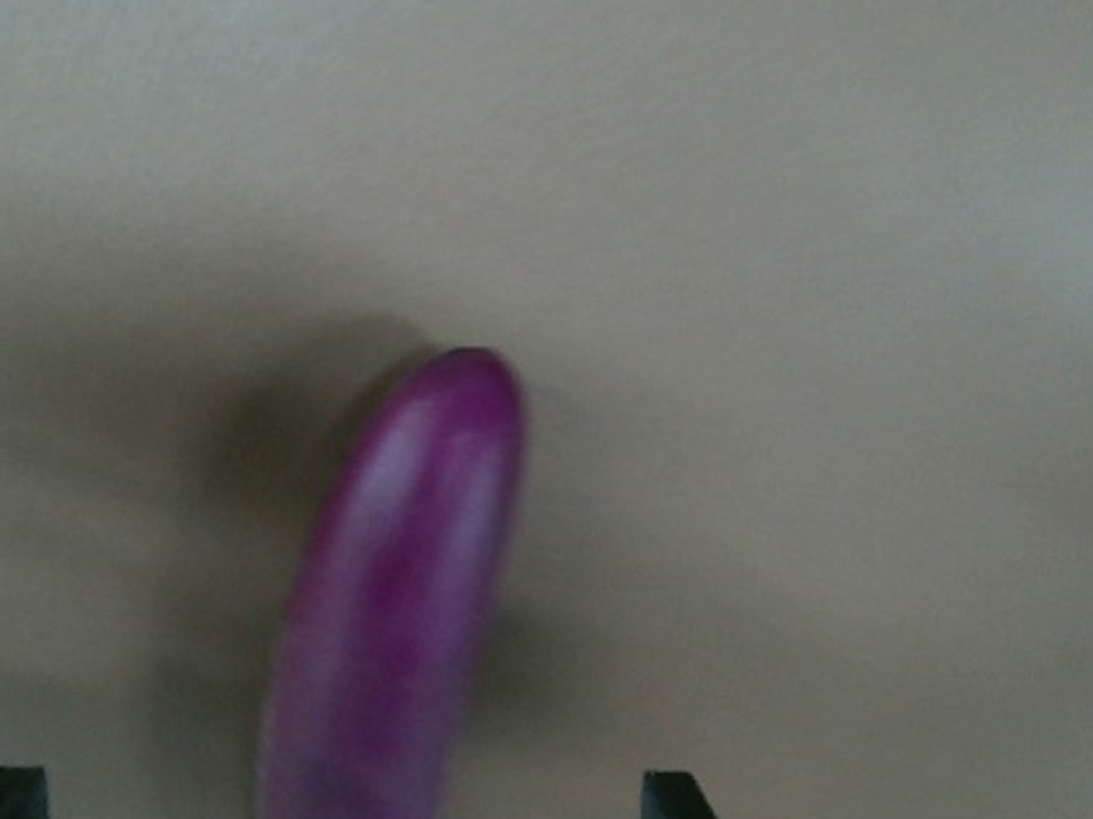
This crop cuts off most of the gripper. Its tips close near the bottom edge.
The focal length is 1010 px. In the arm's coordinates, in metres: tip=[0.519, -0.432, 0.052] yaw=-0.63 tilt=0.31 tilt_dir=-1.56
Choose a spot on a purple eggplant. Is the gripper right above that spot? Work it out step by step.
Purple eggplant: pixel (394, 590)
Going straight down, the gripper lands at: (329, 697)
Error right in the image ≈ 0.013 m
Error up in the image ≈ 0.022 m
Image right, in the arm's axes = (cos(yaw), sin(yaw)) = (cos(-0.63), sin(-0.63)) = (0.808, -0.589)
Image up, in the arm's axes = (-sin(yaw), cos(yaw)) = (0.589, 0.808)
Move = error right × image right + error up × image up = 0.013 × (0.808, -0.589) + 0.022 × (0.589, 0.808) = (0.023, 0.010) m
Target = tip + move = (0.519, -0.432) + (0.023, 0.010) = (0.542, -0.422) m
Length of the move = √(0.023² + 0.010²) = 0.025 m
Lined up (within 0.02 m)? 0.025 ≥ 0.02, so no
